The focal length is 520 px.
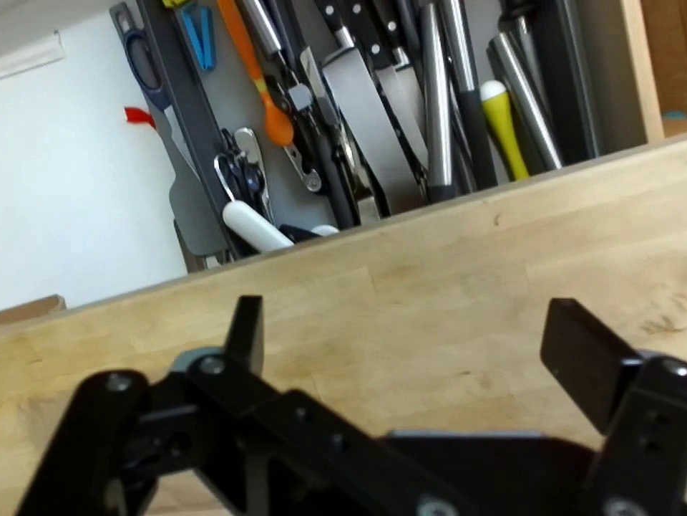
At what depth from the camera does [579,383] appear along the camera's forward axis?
145 mm

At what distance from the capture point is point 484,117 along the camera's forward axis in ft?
1.586

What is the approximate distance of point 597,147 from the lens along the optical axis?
46.5 cm

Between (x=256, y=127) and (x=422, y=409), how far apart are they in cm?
30.9

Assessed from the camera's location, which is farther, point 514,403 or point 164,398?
point 514,403

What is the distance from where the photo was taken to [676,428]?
0.305ft

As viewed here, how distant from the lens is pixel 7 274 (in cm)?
60.6

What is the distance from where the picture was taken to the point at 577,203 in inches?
13.26

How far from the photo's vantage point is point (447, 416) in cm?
39.0

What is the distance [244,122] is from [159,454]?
450mm

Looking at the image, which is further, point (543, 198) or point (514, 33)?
point (514, 33)

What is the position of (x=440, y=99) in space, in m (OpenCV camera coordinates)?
(0.084, -0.138, 0.467)

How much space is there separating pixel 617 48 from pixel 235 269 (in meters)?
0.329

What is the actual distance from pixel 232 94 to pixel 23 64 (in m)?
0.234

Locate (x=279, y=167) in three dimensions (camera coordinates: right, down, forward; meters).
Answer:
(-0.065, -0.092, 0.529)

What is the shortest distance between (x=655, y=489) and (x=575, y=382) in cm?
7.3

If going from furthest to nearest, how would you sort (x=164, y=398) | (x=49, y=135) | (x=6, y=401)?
(x=49, y=135), (x=6, y=401), (x=164, y=398)

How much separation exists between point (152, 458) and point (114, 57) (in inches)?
20.44

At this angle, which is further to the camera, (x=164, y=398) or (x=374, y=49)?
(x=374, y=49)

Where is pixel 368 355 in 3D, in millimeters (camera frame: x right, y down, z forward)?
(18, 70, 382)

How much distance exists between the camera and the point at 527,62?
18.54 inches

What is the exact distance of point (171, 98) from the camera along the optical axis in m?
0.479

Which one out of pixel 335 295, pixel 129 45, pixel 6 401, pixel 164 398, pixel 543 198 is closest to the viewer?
pixel 164 398
